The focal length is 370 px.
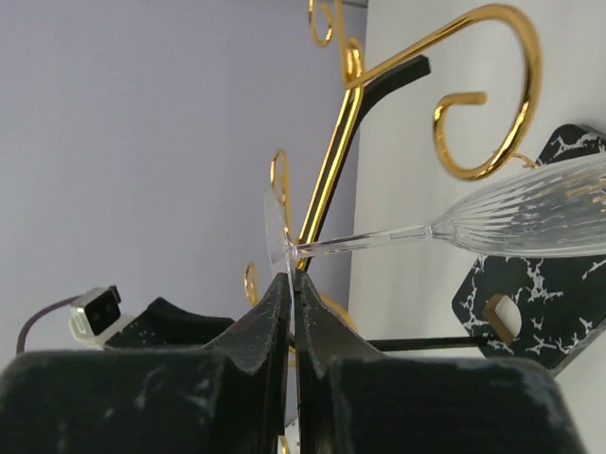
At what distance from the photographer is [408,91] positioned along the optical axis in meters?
0.616

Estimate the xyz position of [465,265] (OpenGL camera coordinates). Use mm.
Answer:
(217, -47, -493)

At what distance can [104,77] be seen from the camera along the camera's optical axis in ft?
2.258

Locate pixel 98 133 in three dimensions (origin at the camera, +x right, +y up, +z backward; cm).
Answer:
(-38.9, 18.4, -70.2)

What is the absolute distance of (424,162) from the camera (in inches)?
22.75

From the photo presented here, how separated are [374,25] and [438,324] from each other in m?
0.581

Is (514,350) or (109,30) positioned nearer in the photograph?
(514,350)

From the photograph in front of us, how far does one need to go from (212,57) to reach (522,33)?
73.4 cm

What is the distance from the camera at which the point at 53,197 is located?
2.290ft

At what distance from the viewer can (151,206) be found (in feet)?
2.473

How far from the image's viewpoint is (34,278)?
713mm

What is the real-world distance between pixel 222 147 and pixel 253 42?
22.3 cm

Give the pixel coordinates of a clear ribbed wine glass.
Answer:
(530, 222)

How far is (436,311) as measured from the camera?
55.3 centimetres

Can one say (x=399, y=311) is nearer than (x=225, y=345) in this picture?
No

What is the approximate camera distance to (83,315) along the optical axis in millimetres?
394

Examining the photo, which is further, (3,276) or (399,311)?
(3,276)

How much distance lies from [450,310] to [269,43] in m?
0.621
